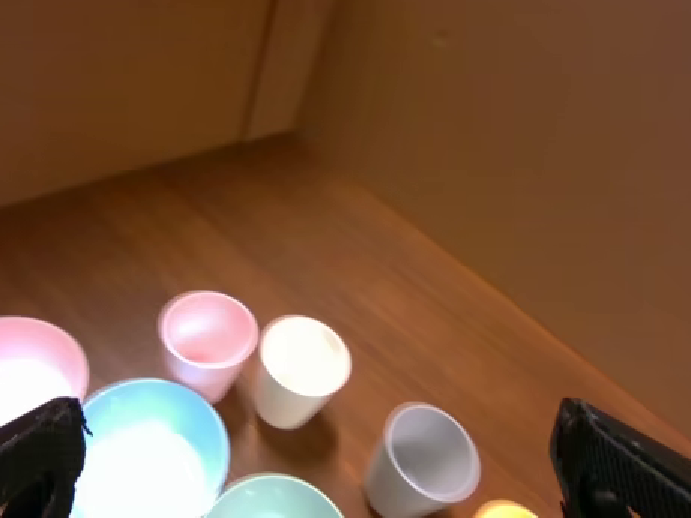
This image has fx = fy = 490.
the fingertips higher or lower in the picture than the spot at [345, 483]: higher
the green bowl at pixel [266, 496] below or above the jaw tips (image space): below
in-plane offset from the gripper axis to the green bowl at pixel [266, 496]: left: 4 centimetres; down: 26 centimetres
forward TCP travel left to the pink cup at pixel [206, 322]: 29 centimetres
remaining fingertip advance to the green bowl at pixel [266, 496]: 18 centimetres
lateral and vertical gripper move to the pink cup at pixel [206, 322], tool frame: left: 10 centimetres; down: 18 centimetres
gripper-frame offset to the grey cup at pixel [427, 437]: right: 9 centimetres; down: 26 centimetres; forward: 23 centimetres
